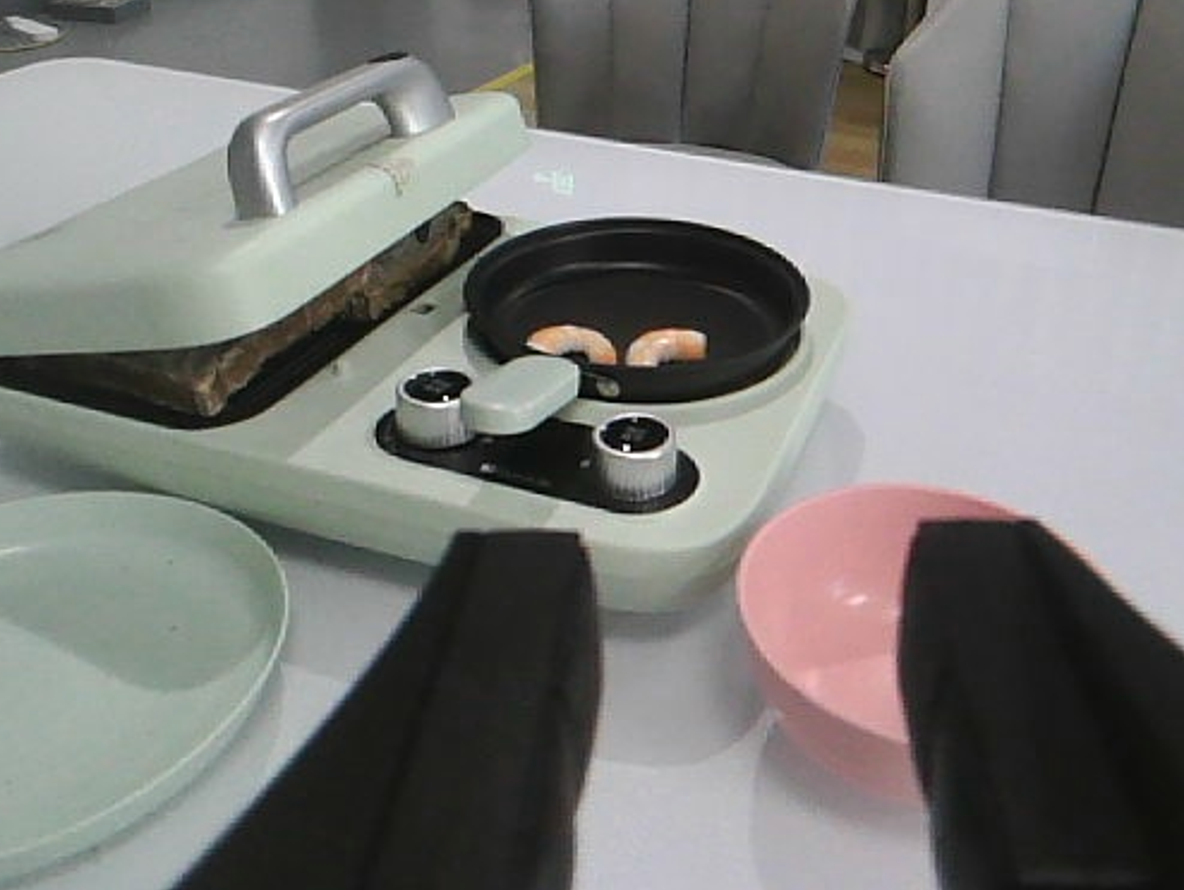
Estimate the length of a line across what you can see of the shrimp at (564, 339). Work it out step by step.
Actual size ≈ 3.8 cm
Edge pixels: (532, 333), (614, 350)
Size in pixels = √((614 − 532)² + (350 − 333)²) = 84 px
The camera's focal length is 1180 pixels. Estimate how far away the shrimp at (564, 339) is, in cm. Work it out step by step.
Depth = focal length × actual size / size in pixels = 1180 × 3.8 / 84 = 53.4 cm
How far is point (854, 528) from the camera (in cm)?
44.9
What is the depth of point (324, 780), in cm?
7.6
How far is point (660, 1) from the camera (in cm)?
181.2
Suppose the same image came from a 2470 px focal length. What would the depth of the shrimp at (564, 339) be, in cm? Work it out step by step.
Depth = focal length × actual size / size in pixels = 2470 × 3.8 / 84 = 111.7 cm
